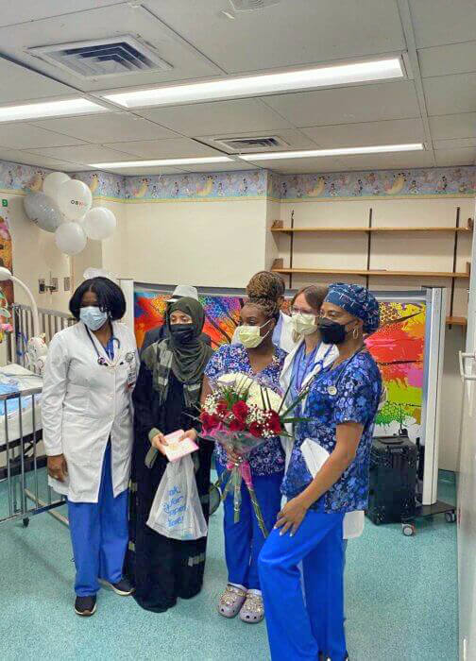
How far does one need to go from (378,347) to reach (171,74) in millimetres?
1993

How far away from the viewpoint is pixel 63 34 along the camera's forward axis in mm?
1840

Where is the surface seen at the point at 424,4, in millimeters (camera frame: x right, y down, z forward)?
(552, -966, 1577)

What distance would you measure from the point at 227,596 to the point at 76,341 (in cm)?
132

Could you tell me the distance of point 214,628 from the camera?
229cm

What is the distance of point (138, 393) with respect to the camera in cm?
236

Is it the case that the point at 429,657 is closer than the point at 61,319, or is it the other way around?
the point at 429,657

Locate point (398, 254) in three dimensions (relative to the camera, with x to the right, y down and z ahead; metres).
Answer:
(1.43, -0.68, 4.75)

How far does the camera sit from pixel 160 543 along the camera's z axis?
2354 mm

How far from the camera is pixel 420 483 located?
3.31 metres

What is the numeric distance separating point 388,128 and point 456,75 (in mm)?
925

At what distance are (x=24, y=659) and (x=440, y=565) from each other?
2062 millimetres

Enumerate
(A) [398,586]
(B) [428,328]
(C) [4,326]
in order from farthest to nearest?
(C) [4,326]
(B) [428,328]
(A) [398,586]

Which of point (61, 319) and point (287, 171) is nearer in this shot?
point (61, 319)

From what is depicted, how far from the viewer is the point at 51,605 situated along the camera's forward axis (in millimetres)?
2422

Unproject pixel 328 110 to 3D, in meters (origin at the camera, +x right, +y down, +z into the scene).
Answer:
(0.46, -1.13, 2.72)

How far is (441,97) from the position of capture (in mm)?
2498

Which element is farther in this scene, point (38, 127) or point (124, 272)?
point (124, 272)

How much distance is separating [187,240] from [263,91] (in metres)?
2.83

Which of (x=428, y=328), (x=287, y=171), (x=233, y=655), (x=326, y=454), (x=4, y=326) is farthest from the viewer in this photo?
(x=287, y=171)

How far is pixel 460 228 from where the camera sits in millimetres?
4359

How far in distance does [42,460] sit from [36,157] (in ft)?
7.73

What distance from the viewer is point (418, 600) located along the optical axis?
2541 mm
